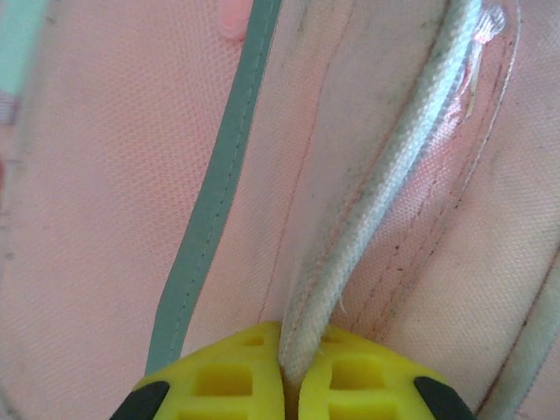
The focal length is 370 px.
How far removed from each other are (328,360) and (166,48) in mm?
101

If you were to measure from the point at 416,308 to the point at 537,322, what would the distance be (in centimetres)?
2.6

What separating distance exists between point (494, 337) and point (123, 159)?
116mm

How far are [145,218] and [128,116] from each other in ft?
0.11

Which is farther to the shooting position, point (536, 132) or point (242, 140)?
point (242, 140)

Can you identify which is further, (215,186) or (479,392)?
(215,186)

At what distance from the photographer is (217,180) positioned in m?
0.11

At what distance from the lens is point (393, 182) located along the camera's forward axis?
0.07m

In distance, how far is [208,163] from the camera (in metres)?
0.11

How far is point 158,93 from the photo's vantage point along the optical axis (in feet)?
0.37

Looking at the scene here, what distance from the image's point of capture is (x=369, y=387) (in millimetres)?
71

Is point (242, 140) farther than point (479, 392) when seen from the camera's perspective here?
Yes

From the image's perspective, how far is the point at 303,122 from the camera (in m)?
0.10

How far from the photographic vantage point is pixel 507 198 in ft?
0.27

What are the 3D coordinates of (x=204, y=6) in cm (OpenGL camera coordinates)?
(-2.3, 6.3, -11.0)

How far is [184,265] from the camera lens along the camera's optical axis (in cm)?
11.6

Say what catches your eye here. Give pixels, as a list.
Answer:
- pale cord (396, 169)

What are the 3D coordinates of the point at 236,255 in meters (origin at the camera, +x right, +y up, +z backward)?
(-0.013, -0.014, -0.110)
